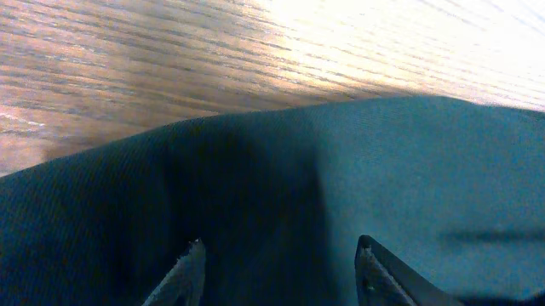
How much distance separates the camera from the spot at 115,122 in mm? 101 mm
So which is further, the spot at 387,40 or the spot at 83,70? the spot at 387,40
which one closer to camera, the spot at 232,247 or the spot at 524,195? the spot at 232,247
At what distance from the camera does the spot at 209,104 appear in mm? 115 mm
depth from camera for the spot at 152,34
I need it in mm. 113 mm
